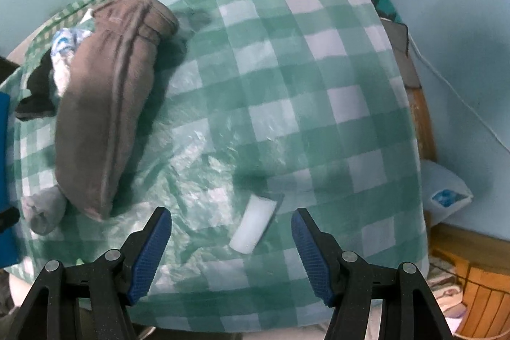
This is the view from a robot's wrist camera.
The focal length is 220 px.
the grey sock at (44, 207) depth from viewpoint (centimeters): 16.6
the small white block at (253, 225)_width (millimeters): 19
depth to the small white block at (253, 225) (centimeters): 16.3
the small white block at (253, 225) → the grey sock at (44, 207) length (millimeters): 211
